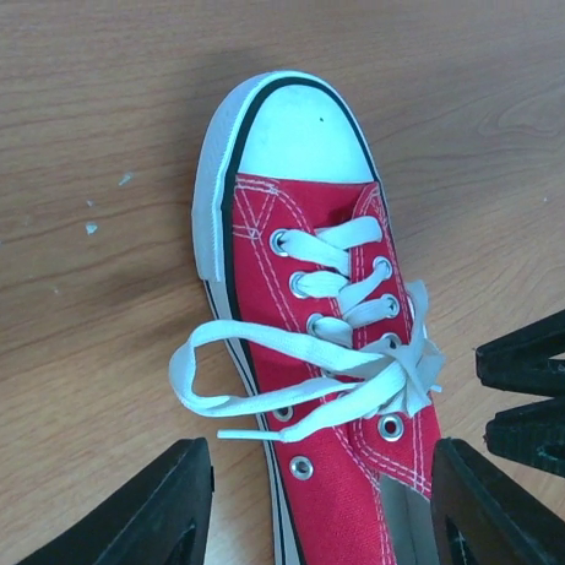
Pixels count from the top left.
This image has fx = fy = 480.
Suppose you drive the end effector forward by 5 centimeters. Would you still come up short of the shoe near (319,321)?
yes
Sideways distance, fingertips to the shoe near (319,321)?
left by 0.1 centimeters
